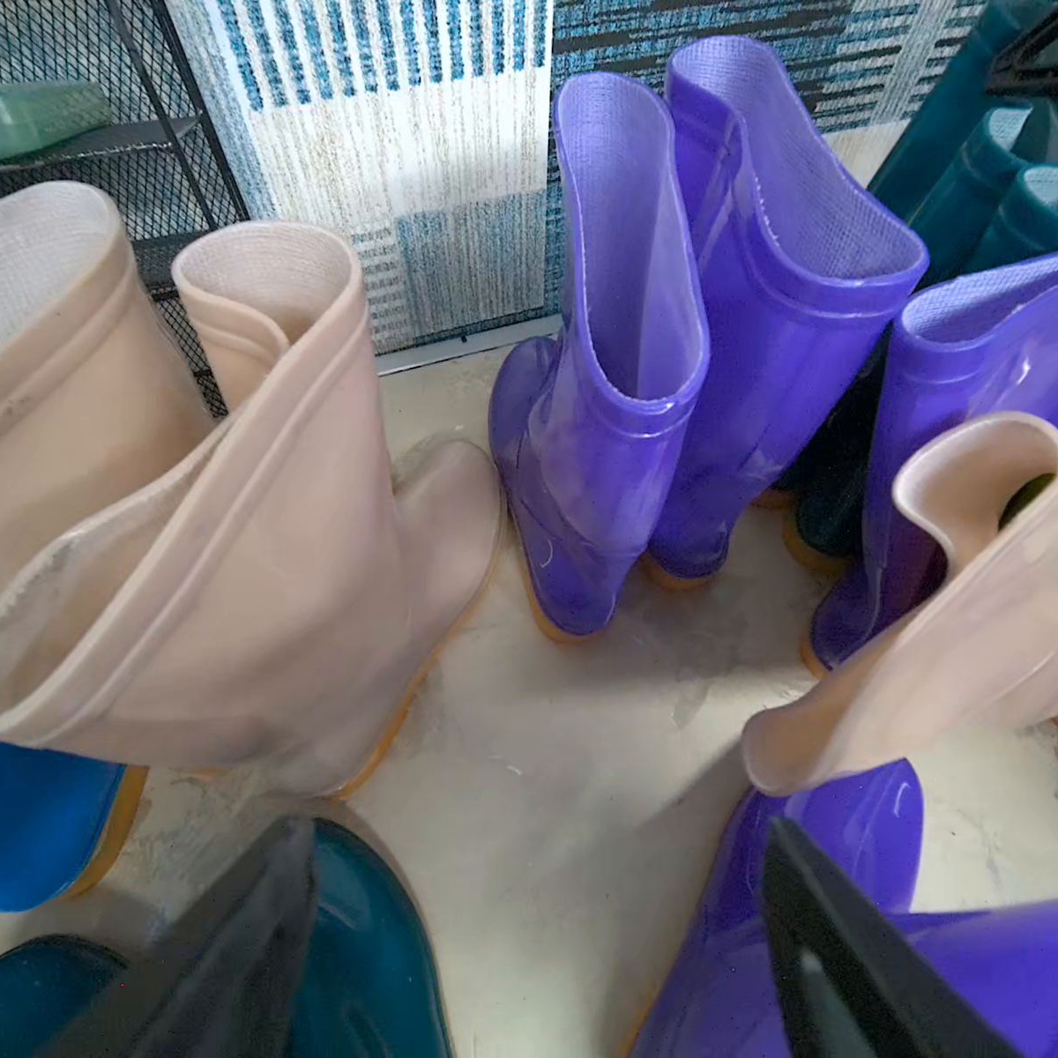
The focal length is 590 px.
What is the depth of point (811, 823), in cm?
30.2
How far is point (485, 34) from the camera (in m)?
0.388
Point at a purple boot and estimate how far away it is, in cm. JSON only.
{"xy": [595, 391], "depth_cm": 17.0}
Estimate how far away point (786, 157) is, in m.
0.228
